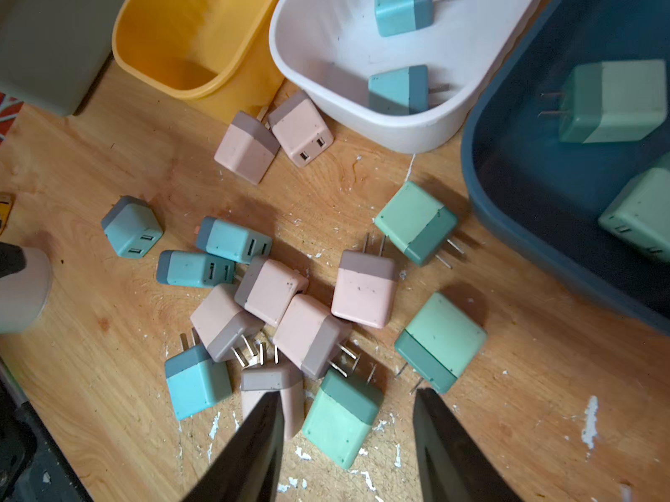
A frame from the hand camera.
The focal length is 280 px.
Would nudging the camera rightward bring the light blue plug at pixel (132, 229) closer to the middle of the view? -> No.
For the light blue plug at pixel (132, 229) to be kept by the crop, which half of the frame should be trimmed off, left or right? -> Right.
Swinging the camera to the right, is the dark blue bin at pixel (542, 185) lost from view earlier or later than the middle of the current shot? -> Later.
If this photo were printed mirror-reversed across a two-page spread, which page would the mint green plug at pixel (614, 93) be on, right or left? -> Left.
If you rotated this photo by 180 degrees, would the light blue plug at pixel (132, 229) be the lower of the two, compared with the mint green plug at pixel (614, 93)? -> No.
